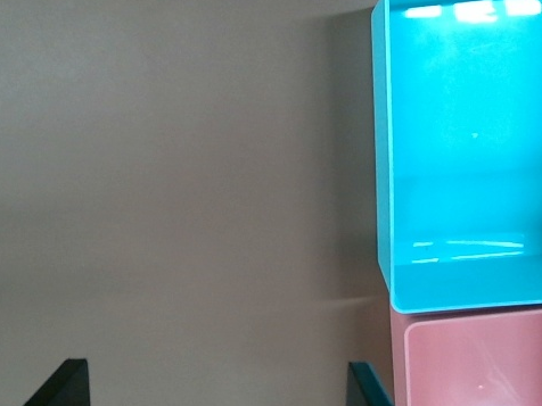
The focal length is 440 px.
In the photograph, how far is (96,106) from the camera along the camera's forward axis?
494 mm

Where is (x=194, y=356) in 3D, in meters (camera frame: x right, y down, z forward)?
(-0.101, 0.202, 0.569)

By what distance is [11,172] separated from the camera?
0.51m

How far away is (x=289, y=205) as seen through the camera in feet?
1.71

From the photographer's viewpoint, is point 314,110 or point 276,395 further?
point 276,395

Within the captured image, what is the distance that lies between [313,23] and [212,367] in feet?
1.44

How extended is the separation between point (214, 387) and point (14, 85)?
44.7cm

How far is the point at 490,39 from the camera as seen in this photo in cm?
48.1

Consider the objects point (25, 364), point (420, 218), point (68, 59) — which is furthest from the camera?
point (25, 364)

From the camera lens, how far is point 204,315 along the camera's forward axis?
0.56m

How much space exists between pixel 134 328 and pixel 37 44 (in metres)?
0.36

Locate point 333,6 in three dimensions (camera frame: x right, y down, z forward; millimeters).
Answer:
(65, -209, 473)

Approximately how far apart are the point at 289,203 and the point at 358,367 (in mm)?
387

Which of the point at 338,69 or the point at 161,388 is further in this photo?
the point at 161,388

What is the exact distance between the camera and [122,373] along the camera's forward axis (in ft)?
1.88

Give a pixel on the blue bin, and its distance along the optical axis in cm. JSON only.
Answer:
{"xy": [382, 142], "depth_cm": 45.2}

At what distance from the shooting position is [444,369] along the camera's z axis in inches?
22.56

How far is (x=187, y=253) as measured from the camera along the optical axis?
1.756 ft
